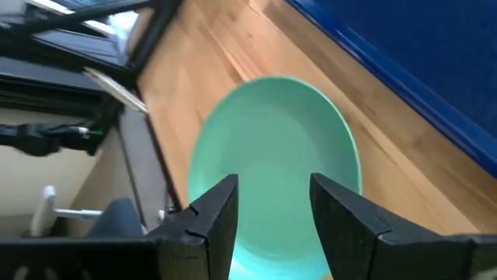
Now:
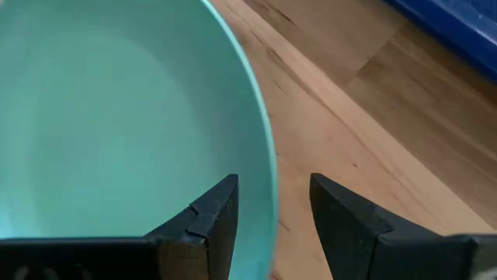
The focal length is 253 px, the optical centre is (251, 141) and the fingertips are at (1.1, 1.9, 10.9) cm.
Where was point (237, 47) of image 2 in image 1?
[344, 122]
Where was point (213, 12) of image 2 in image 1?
[331, 104]
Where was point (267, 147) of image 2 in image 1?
[357, 179]
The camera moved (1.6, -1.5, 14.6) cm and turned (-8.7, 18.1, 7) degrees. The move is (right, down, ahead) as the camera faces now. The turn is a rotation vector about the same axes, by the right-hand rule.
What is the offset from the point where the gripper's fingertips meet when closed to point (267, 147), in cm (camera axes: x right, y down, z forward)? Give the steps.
Same point in image 1: (357, 179)
Lens distortion: small, but the point shifts too little to triangulate reliably
Depth by eye ~ 11.8 cm
Right of the camera = (x - centre x) * depth / focal length = (267 - 251) * 11.8 / 253 = 0.7 cm
Down from the camera = (y - centre y) * depth / focal length = (147 - 141) * 11.8 / 253 = 0.3 cm
Offset = (right, down, depth) - fingertips = (0.7, 0.3, 11.8) - (1.1, 1.9, 10.9) = (-0.4, -1.6, 0.9) cm
If I closed now, would that point be between the fingertips? maybe
